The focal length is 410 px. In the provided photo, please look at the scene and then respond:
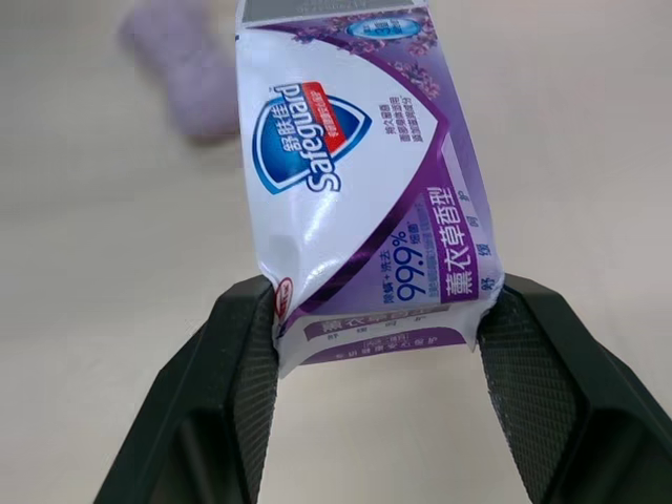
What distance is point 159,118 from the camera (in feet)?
0.725

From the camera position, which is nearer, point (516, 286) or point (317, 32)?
point (516, 286)

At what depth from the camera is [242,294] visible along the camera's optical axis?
0.268 feet

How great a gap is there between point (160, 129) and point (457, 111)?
175mm

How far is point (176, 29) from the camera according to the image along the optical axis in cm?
22.8

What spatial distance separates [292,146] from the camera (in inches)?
3.73

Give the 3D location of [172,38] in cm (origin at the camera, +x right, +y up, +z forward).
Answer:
(-9.4, 12.2, 22.9)

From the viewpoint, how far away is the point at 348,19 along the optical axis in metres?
0.120

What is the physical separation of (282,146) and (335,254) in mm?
32

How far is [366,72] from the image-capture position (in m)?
0.106

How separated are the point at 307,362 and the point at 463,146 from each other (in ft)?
0.204

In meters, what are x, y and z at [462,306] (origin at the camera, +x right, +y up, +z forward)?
(0.025, -0.010, 0.081)

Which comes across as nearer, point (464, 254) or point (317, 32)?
point (464, 254)

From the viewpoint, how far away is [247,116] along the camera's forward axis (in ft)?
0.339

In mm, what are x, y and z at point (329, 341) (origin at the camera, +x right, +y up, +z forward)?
(-2, -19, 90)

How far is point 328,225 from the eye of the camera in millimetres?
82

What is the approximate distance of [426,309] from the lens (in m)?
0.081

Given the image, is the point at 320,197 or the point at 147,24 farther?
the point at 147,24

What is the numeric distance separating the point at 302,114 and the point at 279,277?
4.1 cm

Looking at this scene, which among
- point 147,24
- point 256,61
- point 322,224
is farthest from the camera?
point 147,24

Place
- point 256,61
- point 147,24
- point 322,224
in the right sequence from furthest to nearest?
point 147,24
point 256,61
point 322,224

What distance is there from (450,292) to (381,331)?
0.061ft

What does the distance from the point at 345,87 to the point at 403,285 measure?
0.180ft
